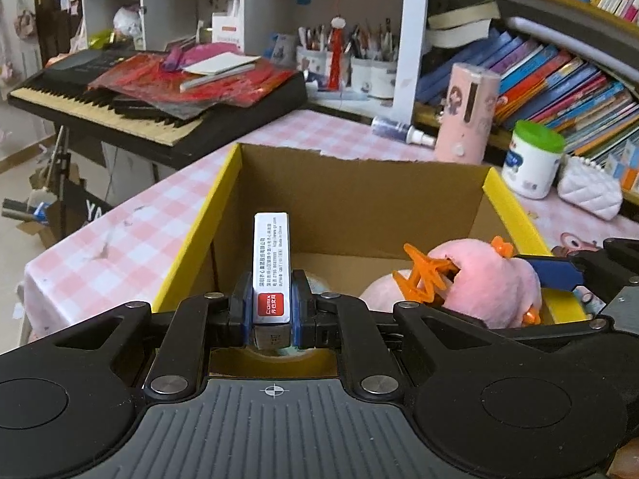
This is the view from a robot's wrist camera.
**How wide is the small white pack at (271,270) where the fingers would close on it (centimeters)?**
About 1.4 cm.

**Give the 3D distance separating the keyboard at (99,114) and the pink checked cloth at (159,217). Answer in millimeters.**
I'd say 405 mm.

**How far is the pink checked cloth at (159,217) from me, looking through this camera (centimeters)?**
It's about 41.4 cm away.

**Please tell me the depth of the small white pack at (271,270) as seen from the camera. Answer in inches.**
It's roughly 5.4 in from the lens.

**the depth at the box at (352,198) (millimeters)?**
Maybe 325 mm.

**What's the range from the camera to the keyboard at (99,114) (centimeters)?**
68.2 cm.

